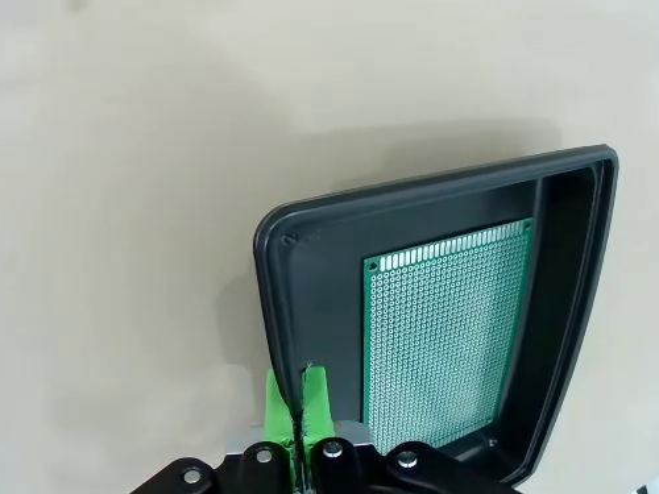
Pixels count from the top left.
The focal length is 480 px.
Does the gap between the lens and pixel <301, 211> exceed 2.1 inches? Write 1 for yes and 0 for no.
1
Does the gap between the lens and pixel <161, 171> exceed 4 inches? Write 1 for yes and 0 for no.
1
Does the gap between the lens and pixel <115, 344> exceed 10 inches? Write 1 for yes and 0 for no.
0
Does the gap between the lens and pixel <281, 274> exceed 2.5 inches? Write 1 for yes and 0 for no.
1
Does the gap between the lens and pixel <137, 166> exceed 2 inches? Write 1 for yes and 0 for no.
1
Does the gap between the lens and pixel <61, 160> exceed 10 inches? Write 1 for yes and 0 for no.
0
